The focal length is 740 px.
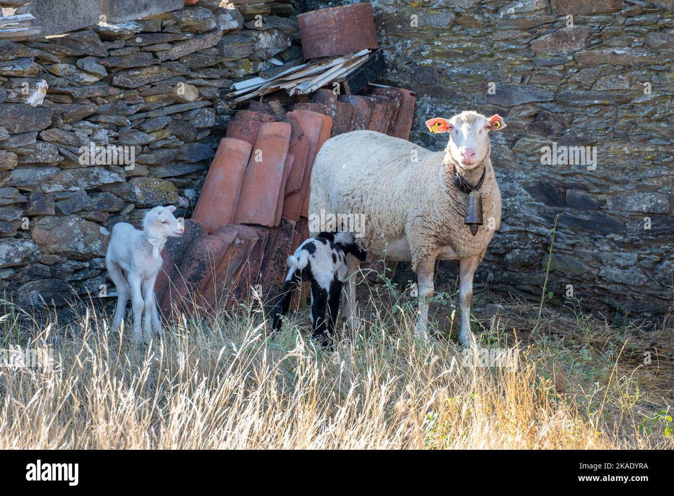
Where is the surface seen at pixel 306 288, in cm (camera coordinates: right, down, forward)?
(-28, 37, 666)

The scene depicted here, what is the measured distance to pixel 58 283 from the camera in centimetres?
584

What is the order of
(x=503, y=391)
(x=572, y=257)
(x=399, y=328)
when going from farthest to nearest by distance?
1. (x=572, y=257)
2. (x=399, y=328)
3. (x=503, y=391)

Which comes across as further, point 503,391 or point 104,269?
point 104,269

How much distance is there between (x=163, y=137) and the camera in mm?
6547

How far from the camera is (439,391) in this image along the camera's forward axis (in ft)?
13.8

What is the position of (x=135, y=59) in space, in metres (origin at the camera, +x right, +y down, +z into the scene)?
(-1.72, -1.60, 6.27)

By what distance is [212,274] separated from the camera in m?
6.04

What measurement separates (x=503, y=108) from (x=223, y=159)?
2.61m

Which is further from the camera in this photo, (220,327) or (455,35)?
(455,35)

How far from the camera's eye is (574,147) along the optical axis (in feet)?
21.3

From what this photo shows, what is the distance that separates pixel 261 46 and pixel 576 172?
329 cm

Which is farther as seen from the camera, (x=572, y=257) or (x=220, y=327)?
(x=572, y=257)

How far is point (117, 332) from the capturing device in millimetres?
5430

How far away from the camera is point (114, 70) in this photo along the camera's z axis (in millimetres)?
6199

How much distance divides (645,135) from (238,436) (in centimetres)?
444

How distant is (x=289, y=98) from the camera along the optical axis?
7316mm

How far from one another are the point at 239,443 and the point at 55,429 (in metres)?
0.96

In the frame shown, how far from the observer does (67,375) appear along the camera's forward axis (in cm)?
435

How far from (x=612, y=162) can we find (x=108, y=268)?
429 centimetres

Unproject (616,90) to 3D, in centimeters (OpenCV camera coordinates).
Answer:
(237, -134, 623)

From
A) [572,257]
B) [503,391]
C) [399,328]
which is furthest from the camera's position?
[572,257]

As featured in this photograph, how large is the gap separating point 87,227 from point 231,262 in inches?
46.9
